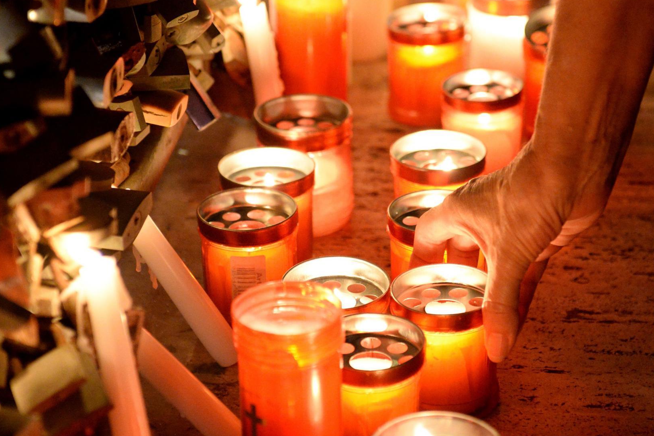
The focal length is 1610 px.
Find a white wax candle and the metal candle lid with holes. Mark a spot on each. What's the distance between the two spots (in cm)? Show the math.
White wax candle: at (124, 405), depth ≈ 82.0 cm
Metal candle lid with holes: at (344, 280), depth ≈ 96.8 cm
Offset in the image plane ≈ 12.4 cm
Depth offset = 96.8 − 82.0 = 14.8 cm
Distance = √(offset in the image plane² + depth offset²) = √(12.4² + 14.8²) = 19.3 cm
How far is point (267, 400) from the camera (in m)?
0.853
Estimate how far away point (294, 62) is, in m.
1.271
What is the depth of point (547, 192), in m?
0.900
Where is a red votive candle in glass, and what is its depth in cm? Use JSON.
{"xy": [309, 0], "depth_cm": 124.2}
